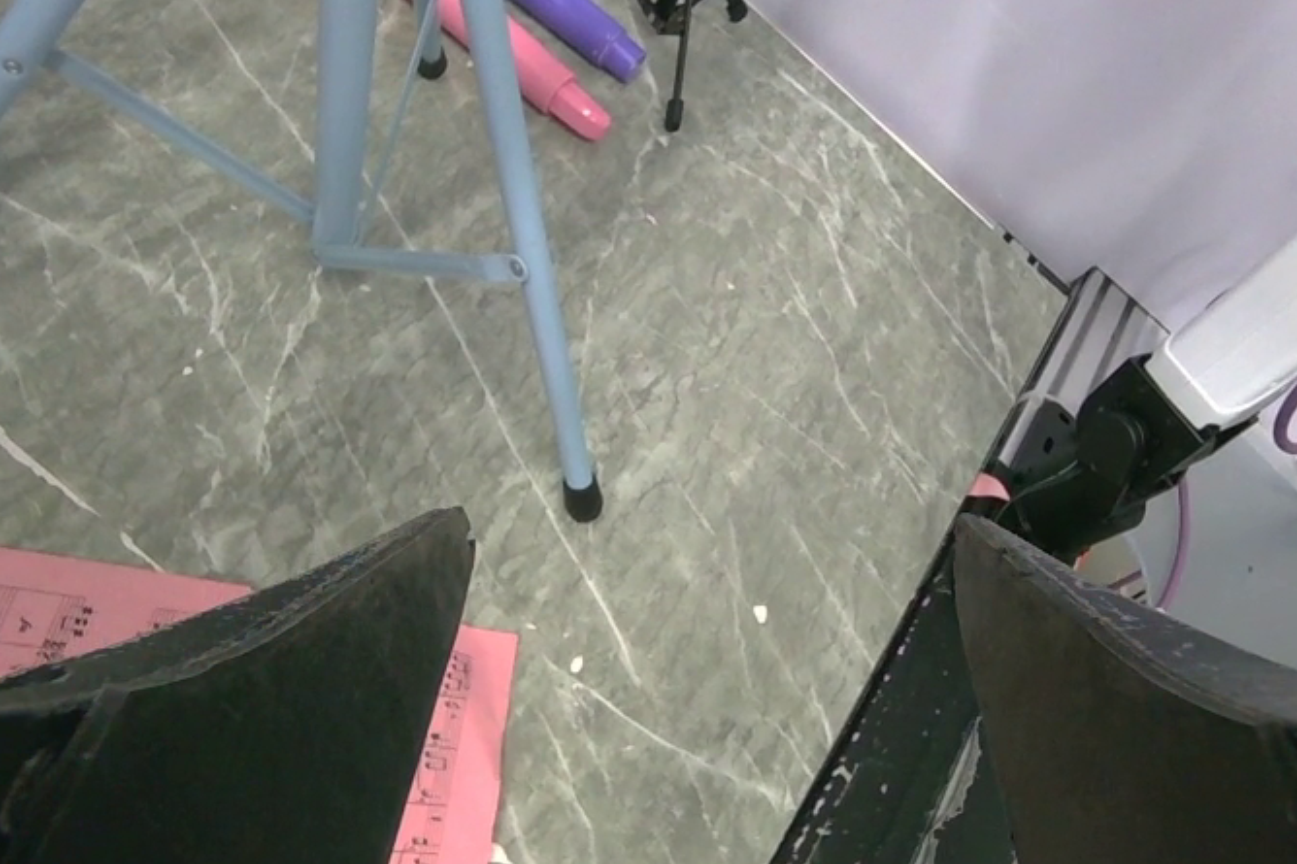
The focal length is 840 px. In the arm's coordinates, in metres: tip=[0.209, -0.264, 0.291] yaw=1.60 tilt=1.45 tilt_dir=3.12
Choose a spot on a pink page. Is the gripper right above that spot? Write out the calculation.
Pink page: at (20, 610)
Where the gripper would land: (460, 769)
Gap right in the image ≈ -0.175 m
Gap up in the image ≈ 0.042 m
Image right, in the arm's axes = (cos(yaw), sin(yaw)) = (cos(1.60), sin(1.60)) = (-0.029, 1.000)
Image up, in the arm's axes = (-sin(yaw), cos(yaw)) = (-1.000, -0.029)
Move = gap right × image right + gap up × image up = -0.175 × (-0.029, 1.000) + 0.042 × (-1.000, -0.029) = (-0.037, -0.176) m
New position = tip + move = (0.209, -0.264) + (-0.037, -0.176) = (0.172, -0.440) m
Length of the move = √((-0.037)² + (-0.176)²) = 0.180 m
Lined up (within 0.02 m)? 0.180 ≥ 0.02, so no
